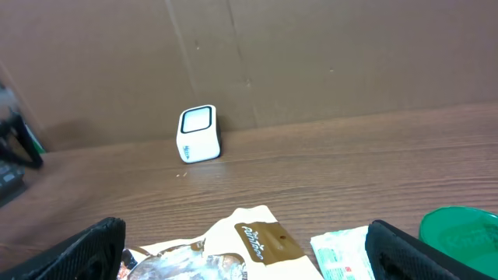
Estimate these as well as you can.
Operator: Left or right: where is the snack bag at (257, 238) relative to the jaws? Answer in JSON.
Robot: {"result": "right"}
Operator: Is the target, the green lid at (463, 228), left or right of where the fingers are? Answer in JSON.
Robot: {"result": "right"}
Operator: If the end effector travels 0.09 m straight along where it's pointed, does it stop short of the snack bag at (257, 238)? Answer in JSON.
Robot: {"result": true}
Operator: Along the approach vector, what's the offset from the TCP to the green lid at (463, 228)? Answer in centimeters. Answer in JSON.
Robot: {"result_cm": 7.0}
